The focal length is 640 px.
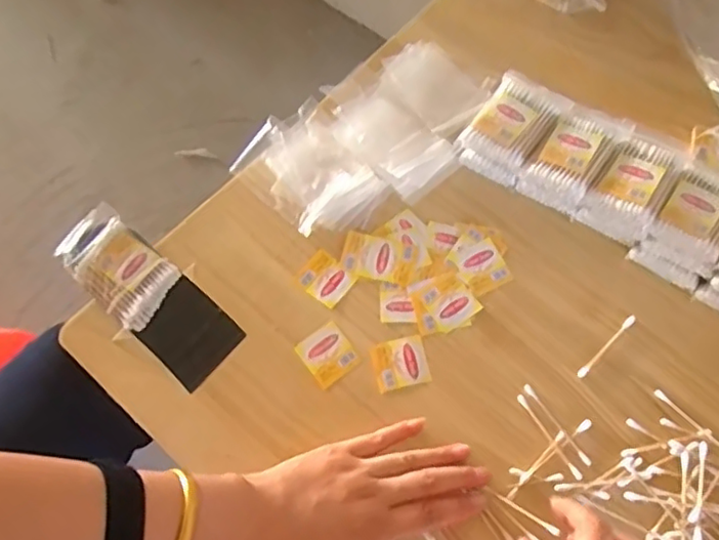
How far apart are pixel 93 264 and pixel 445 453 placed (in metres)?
0.324

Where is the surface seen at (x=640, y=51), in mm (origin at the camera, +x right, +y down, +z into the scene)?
(288, -224, 649)

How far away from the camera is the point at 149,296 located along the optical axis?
21.03 inches

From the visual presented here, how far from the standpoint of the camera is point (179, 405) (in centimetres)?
50.6

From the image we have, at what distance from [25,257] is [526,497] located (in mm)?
961

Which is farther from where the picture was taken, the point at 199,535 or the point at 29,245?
the point at 29,245

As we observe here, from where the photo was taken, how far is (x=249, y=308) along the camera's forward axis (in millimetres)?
538

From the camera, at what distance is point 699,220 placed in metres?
0.507

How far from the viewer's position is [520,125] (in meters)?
0.546

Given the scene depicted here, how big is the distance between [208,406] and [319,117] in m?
0.283

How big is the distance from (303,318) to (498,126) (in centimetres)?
23.2

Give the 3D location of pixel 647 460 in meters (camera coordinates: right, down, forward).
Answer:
(0.213, 0.141, 0.474)

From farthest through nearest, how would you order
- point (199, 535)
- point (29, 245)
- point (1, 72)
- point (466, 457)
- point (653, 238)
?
point (1, 72), point (29, 245), point (653, 238), point (466, 457), point (199, 535)

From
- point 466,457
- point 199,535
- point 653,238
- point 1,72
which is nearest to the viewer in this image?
point 199,535

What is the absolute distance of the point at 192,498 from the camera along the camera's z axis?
0.384 m

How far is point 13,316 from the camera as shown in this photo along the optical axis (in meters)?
1.067

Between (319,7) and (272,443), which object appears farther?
(319,7)

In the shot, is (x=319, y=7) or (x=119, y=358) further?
(x=319, y=7)

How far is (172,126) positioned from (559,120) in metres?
0.822

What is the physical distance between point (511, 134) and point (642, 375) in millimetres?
223

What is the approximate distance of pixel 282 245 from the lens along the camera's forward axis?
0.564m

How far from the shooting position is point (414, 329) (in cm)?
52.7

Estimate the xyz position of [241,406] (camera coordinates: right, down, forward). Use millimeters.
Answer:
(-93, 107, 505)
